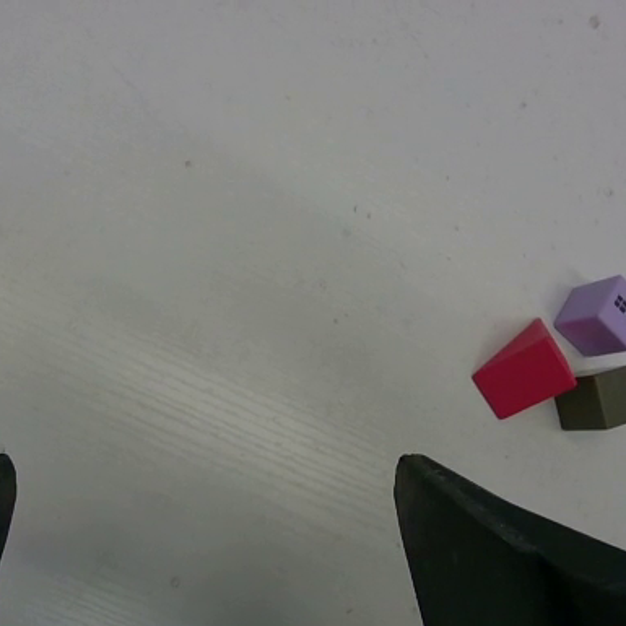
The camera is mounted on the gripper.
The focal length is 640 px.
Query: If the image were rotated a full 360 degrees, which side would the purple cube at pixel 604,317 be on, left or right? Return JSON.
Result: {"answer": "right"}
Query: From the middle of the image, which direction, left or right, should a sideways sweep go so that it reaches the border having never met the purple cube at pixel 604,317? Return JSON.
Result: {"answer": "left"}
